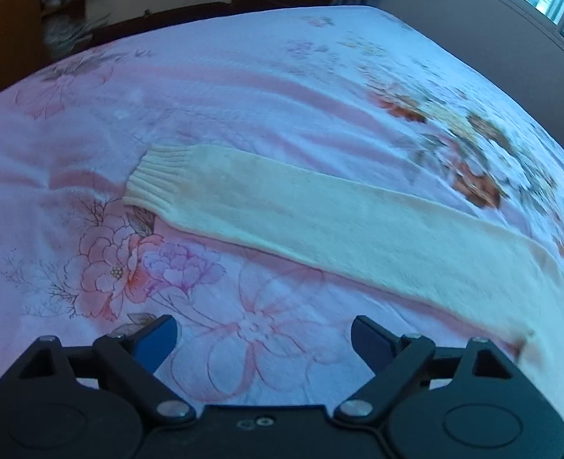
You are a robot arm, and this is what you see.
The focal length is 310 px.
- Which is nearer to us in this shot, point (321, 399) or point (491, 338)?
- Point (321, 399).
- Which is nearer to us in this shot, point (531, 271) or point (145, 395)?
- Point (145, 395).
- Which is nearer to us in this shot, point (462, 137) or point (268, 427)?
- Point (268, 427).
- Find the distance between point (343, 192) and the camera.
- 274 millimetres.
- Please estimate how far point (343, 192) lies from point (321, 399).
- 175 millimetres.
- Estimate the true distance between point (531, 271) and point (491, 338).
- 142 millimetres.
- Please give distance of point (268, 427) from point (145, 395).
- 30 millimetres.
